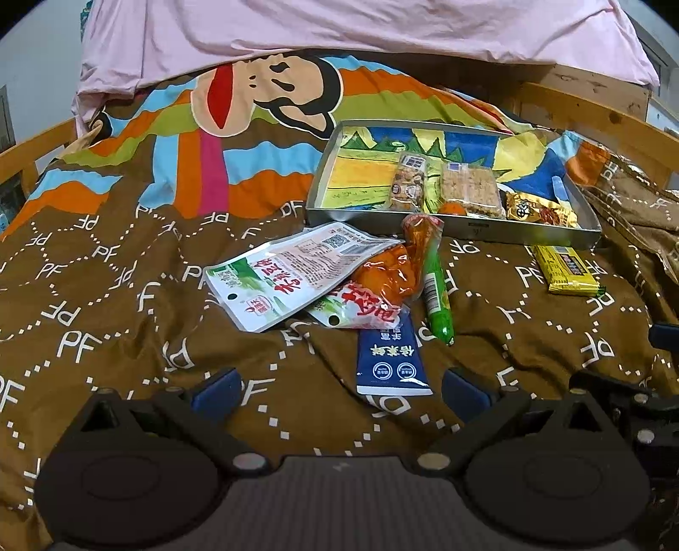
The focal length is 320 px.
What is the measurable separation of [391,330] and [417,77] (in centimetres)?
73.0

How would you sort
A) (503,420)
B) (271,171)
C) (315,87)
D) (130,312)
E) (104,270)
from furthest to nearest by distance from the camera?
(315,87), (271,171), (104,270), (130,312), (503,420)

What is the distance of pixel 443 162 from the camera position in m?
0.393

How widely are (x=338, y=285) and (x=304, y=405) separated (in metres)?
0.105

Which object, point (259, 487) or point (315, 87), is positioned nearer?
point (259, 487)

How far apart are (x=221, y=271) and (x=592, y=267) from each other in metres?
0.377

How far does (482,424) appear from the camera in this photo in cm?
7.1

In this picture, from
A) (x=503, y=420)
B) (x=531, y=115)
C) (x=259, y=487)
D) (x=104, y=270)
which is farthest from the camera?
(x=531, y=115)

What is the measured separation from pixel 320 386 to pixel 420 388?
60 millimetres

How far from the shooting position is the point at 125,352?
0.610 feet

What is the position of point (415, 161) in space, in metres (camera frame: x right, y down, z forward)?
(0.096, -0.174, 0.378)

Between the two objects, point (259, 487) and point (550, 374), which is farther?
point (550, 374)

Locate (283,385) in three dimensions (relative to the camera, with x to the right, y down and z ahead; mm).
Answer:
(-33, 52, 172)

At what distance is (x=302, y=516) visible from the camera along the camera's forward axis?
44mm

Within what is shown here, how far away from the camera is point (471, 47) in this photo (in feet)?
1.607

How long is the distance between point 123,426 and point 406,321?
0.196 metres

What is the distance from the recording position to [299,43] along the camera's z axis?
513 mm

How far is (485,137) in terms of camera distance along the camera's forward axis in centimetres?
44.6

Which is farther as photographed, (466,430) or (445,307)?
(445,307)

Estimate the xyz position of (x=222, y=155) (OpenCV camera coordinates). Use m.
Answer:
(-0.178, -0.206, 0.412)

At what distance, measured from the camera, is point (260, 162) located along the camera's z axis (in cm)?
40.7

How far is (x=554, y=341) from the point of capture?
0.190 meters

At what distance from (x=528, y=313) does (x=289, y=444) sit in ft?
0.640
